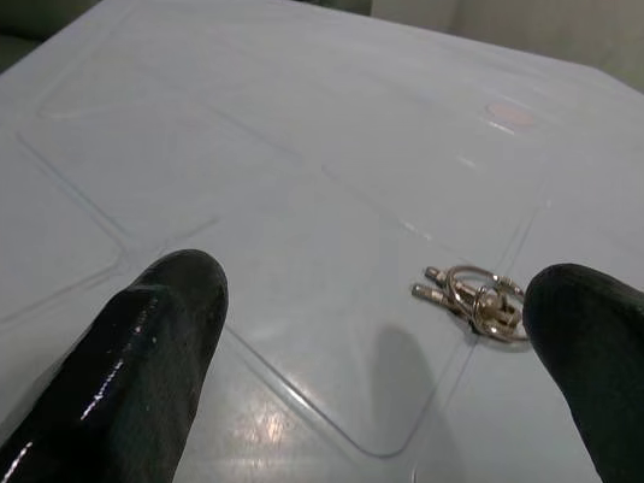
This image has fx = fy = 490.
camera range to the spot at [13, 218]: 6.7 in
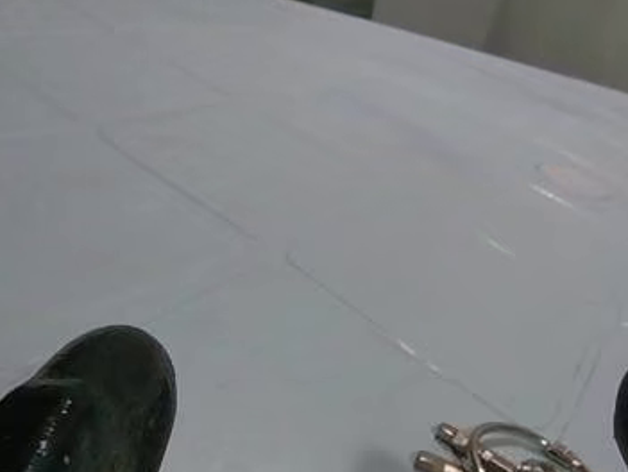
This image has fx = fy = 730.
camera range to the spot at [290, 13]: 27.0 in
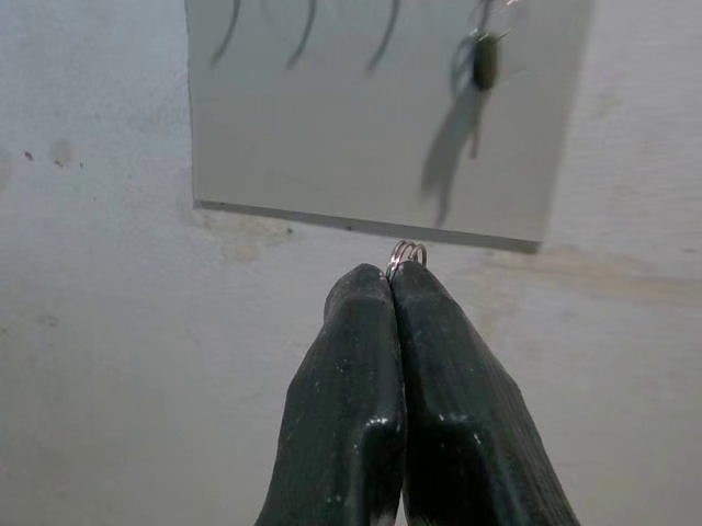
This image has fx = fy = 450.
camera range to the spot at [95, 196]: 16.9 in
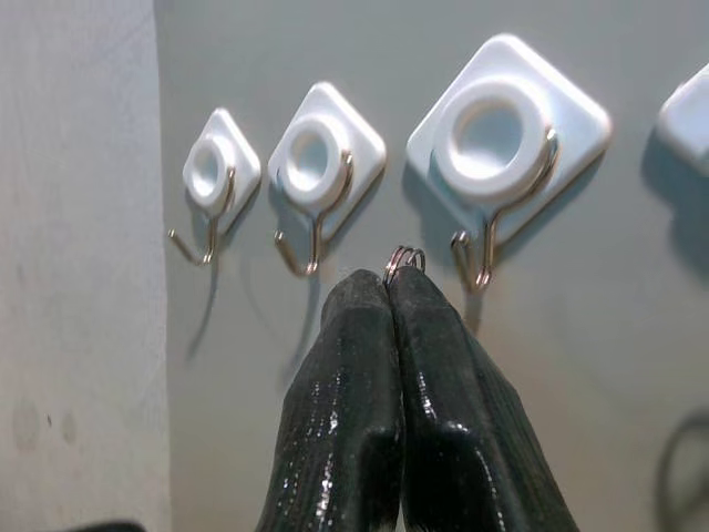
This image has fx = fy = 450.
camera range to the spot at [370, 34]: 5.6 in
